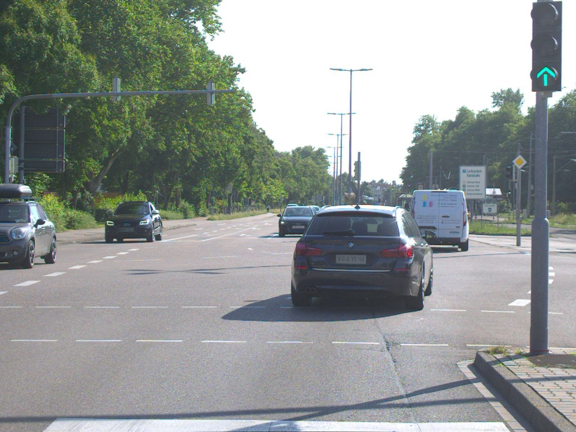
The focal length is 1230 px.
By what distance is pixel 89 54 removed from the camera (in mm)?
47762

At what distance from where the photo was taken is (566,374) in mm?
10010

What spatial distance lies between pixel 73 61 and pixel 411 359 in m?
37.1

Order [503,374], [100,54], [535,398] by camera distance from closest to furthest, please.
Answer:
1. [535,398]
2. [503,374]
3. [100,54]

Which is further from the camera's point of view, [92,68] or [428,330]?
[92,68]

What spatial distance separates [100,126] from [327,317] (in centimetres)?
5613

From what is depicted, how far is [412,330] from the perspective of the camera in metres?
14.7

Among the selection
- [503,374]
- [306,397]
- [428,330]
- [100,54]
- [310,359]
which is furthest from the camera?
[100,54]

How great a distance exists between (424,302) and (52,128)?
38004 mm

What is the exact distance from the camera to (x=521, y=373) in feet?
33.1

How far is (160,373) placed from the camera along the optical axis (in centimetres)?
1086

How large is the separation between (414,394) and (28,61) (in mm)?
46850

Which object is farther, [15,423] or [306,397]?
[306,397]

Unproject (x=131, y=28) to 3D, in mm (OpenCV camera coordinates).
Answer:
(-6822, -8118, 53811)

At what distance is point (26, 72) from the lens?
163ft

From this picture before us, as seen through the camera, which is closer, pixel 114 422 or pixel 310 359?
pixel 114 422

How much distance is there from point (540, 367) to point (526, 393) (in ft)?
3.82

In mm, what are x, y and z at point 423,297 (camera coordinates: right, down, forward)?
(1815, 1083, 16483)

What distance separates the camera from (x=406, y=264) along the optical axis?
16.1 metres

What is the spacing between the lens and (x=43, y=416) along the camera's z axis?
28.3 feet

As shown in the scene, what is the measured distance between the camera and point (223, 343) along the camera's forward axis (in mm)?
12930

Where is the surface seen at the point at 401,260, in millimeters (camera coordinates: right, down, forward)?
(1487, 577, 16157)

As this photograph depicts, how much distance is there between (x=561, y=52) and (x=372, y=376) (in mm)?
3288
